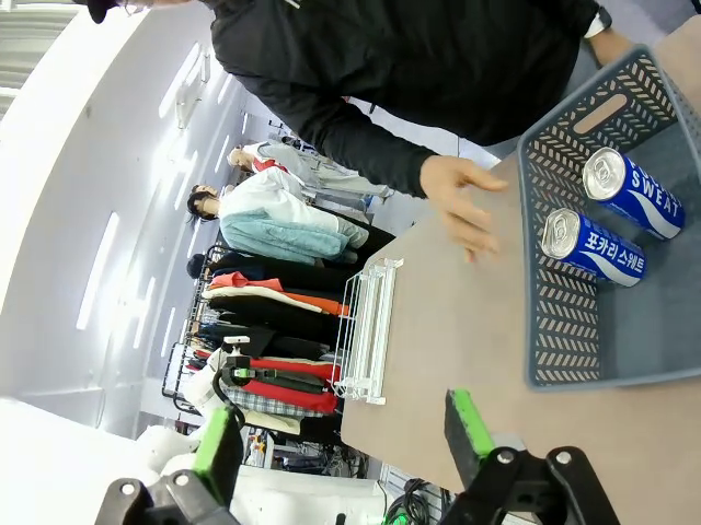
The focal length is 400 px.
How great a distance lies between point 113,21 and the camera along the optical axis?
208.3cm

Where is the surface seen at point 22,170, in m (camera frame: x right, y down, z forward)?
(-1.955, -0.597, 1.718)

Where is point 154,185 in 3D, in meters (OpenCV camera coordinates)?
(-2.071, -0.897, 3.773)

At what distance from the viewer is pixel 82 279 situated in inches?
108.27

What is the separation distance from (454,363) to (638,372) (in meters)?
0.40

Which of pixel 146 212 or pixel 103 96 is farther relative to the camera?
pixel 146 212

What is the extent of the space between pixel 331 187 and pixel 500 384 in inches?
112.54

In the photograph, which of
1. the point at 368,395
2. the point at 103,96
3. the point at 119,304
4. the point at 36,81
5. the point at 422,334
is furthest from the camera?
the point at 119,304

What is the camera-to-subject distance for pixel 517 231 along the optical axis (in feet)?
2.06

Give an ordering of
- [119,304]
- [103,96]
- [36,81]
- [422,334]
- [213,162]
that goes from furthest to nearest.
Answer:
[213,162]
[119,304]
[103,96]
[36,81]
[422,334]

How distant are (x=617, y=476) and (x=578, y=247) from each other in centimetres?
25.7

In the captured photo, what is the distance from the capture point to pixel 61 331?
2522mm

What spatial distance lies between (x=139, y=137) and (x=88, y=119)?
86.2 centimetres

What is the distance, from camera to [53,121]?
187.5 centimetres

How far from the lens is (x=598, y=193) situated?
0.31 m

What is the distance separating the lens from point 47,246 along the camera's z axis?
7.243 feet

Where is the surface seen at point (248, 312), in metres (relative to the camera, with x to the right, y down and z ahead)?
(-0.497, 0.202, 1.862)

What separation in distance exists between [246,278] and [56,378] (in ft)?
6.80

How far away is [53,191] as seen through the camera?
84.55 inches

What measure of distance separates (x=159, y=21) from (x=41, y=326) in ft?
9.04

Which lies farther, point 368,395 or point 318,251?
point 318,251

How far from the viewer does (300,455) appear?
327.5 cm

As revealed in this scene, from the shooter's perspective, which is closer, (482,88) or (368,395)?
(482,88)
